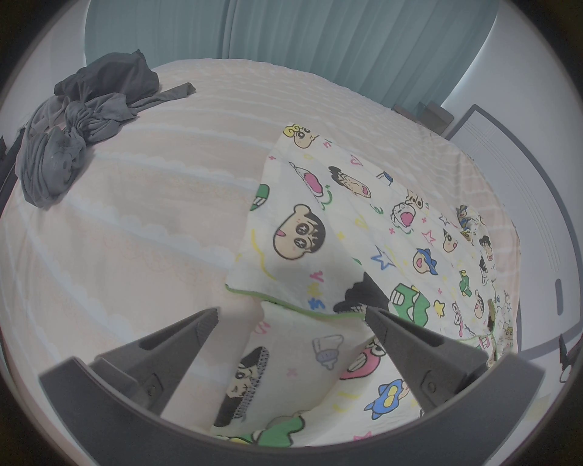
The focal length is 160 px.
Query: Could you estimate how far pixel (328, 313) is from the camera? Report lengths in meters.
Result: 0.099 m.
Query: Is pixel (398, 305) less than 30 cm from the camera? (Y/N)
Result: Y.
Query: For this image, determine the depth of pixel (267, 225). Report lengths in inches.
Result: 4.7 in.
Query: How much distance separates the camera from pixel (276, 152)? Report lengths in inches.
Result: 6.5 in.
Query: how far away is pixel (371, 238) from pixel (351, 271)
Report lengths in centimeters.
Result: 4.4 cm.
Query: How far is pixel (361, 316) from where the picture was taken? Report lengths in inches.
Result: 4.0 in.
